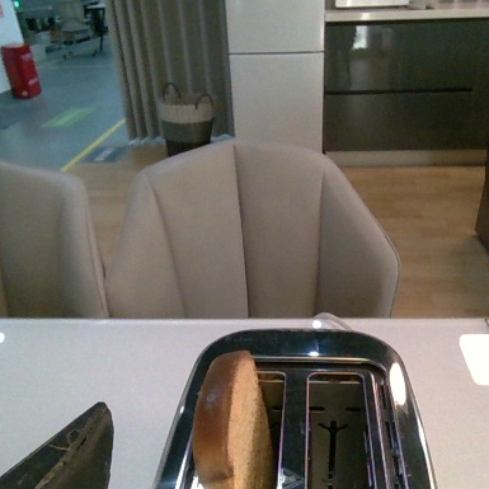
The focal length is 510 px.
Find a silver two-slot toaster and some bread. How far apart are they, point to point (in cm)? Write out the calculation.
Silver two-slot toaster: at (333, 432), depth ≈ 36.4 cm
Bread: at (234, 460), depth ≈ 24.3 cm
Offset in the image plane ≈ 6.3 cm
Depth offset = 36.4 − 24.3 = 12.1 cm
Total distance = √(offset in the image plane² + depth offset²) = √(6.3² + 12.1²) = 13.6 cm
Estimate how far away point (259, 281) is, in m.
0.924
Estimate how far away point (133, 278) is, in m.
0.808
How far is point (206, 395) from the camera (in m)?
0.262
